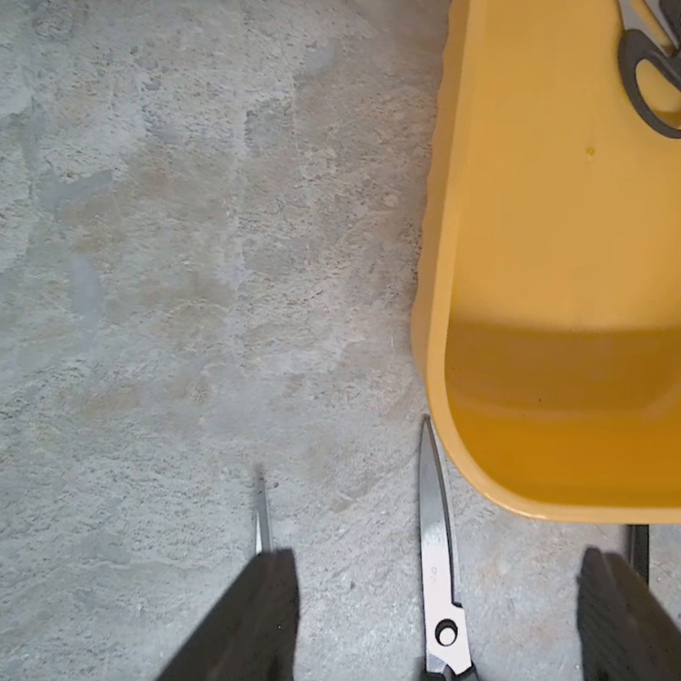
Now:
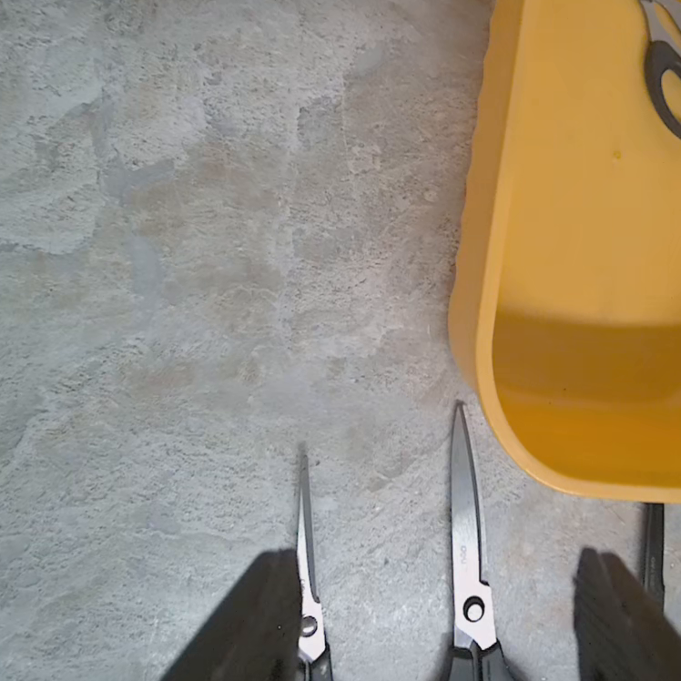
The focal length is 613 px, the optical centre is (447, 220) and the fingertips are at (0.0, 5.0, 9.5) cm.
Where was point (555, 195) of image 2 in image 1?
[523, 195]
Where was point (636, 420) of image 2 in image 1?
[615, 430]
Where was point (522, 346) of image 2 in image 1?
[488, 356]
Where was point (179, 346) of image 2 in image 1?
[124, 367]
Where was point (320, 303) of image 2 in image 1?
[275, 317]
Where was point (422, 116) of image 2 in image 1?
[380, 116]
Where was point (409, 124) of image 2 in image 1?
[365, 125]
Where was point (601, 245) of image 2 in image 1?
[574, 247]
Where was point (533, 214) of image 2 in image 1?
[501, 216]
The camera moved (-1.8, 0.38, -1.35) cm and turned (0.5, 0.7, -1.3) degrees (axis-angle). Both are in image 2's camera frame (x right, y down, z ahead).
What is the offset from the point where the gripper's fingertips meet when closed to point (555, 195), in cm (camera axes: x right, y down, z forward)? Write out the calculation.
In image 1: (523, 195)
Lens distortion: small
Corrected for the turn = (523, 195) rotated by (-0.5, -0.7, 1.3) degrees = (516, 202)
Parallax in x = 516 - 555 = -39 px
Pixels from centre = 516 - 447 = 69 px
Depth = (focal length · move right - pixels from centre · move ahead) / parallax = (613 · (-1.8) - 69 · (-1.35)) / (-39) = (-1103.4 - (-93.15)) / (-39) = -1010.25 / (-39) = 25.9 cm
Right of the camera = (x - centre x) · depth / focal length = (555 - 447) · 25.9 / 613 = 4.6 cm
Down from the camera = (y - centre y) · depth / focal length = (195 - 220) · 25.9 / 613 = -1.1 cm
Offset = (right, down, depth) - fingertips = (4.6, -1.1, 25.9) - (0.0, 5.0, 9.5) = (4.6, -6.1, 16.4) cm
Would the fingertips close on that exact spot? no
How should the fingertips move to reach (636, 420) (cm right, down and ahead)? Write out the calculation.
In image 1: (615, 430)
Lens distortion: small
Corrected for the turn = (615, 430) rotated by (-0.5, -0.7, 1.3) degrees = (603, 439)
Parallax in x = 603 - 636 = -33 px
Pixels from centre = 603 - 447 = 156 px
Depth = (focal length · move right - pixels from centre · move ahead) / parallax = (613 · (-1.8) - 156 · (-1.35)) / (-33) = (-1103.4 - (-210.6)) / (-33) = -892.8 / (-33) = 27.1 cm
Right of the camera ≈ 8.4 cm
Down from the camera ≈ 8.3 cm
Offset = (right, down, depth) - fingertips = (8.4, 8.3, 27.1) - (0.0, 5.0, 9.5) = (8.4, 3.3, 17.6) cm
Would the fingertips close on that exact spot? no
